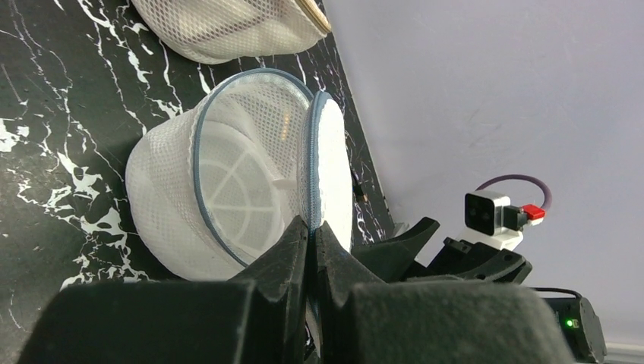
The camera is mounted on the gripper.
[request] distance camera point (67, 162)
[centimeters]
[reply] 23.6 cm.
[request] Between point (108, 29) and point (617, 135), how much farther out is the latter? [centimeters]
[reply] 22.9 cm.
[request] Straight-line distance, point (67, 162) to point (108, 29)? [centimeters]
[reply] 12.3 cm.
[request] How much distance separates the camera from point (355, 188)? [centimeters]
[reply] 57.6 cm.
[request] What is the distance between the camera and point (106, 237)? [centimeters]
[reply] 24.8 cm.
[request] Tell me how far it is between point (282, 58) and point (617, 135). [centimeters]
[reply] 53.0 cm.
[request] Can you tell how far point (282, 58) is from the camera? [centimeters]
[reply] 47.4 cm.
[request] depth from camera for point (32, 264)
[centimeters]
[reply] 21.1 cm.
